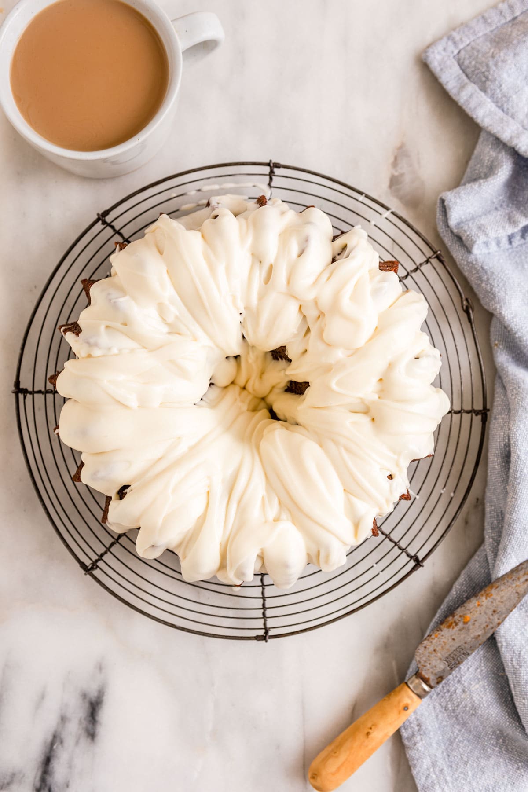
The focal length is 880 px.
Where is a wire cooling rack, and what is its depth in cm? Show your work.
Location: (315, 584)
Edge pixels: (165, 620), (354, 188)
Span in the image = √((354 - 165)² + (620 - 188)²) = 472 px
Physical span ≈ 31.5 cm
Depth = focal length · physical span / span in the image = 880 · 31.5 / 472 = 58.7 cm
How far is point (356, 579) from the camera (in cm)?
59.2
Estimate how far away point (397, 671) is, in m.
0.595
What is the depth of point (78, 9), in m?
0.510
